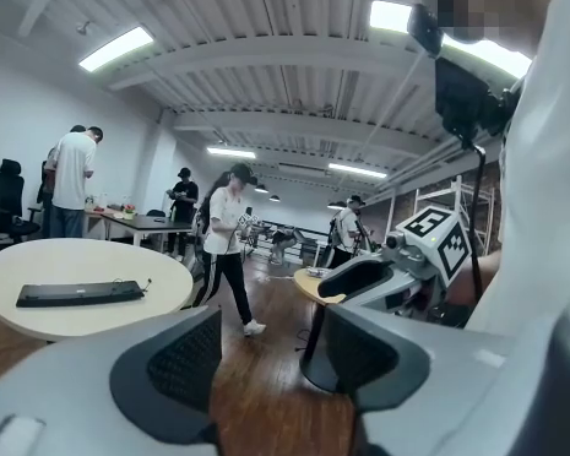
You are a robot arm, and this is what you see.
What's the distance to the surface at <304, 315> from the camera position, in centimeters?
The surface at <304, 315> sits 181 cm from the camera.

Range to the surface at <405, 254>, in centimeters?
Seen from the camera, the surface at <405, 254> lies at a depth of 22 cm.

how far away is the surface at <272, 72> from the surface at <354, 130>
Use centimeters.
The distance separating the surface at <354, 130> and the surface at <272, 72> is roughly 135 cm.

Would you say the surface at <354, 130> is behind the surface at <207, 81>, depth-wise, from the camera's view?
Yes

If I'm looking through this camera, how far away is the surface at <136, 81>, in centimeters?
From the viewpoint of this photo, the surface at <136, 81> is 151 cm away.

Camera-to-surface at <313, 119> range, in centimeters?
The estimated depth of the surface at <313, 119> from the camera is 244 cm.

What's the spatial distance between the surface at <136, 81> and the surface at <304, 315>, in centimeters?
In the real scene, the surface at <136, 81> and the surface at <304, 315> are separated by 339 cm, point to point.

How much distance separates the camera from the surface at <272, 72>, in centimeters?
The surface at <272, 72> has a depth from the camera of 169 cm.

